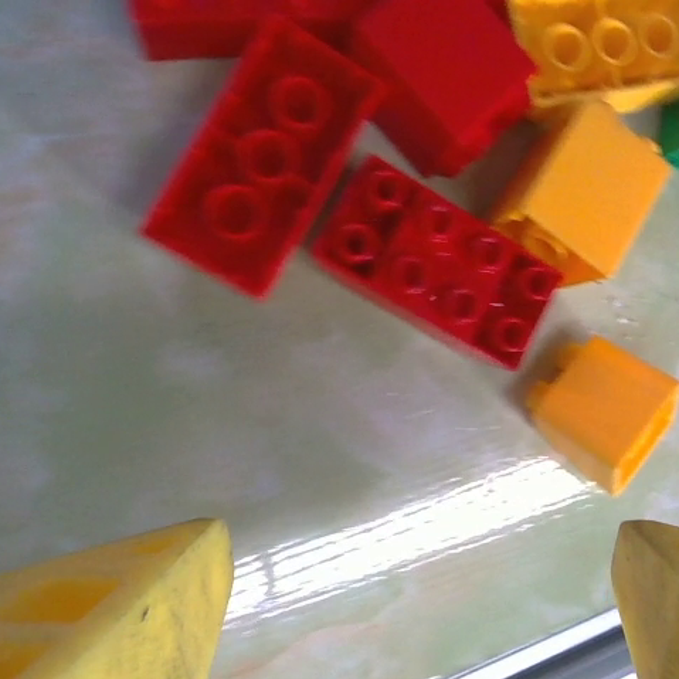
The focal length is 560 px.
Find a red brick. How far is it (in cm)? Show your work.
Pixel: (437, 262)
Opposite edges: (335, 204), (537, 324)
Apparent span = sqrt((537 - 335)^2 + (324 - 204)^2) = 235 px
Real span: about 6.4 cm
Depth = focal length * real span / apparent span = 560 * 6.4 / 235 = 15.3 cm
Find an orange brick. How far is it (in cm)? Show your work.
Pixel: (603, 411)
Opposite edges: (567, 455), (637, 359)
Apparent span = sqrt((637 - 567)^2 + (455 - 359)^2) = 119 px
Real span: about 3.6 cm
Depth = focal length * real span / apparent span = 560 * 3.6 / 119 = 16.9 cm
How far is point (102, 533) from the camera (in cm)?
14.3
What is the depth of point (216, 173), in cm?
13.4
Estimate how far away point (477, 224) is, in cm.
15.1
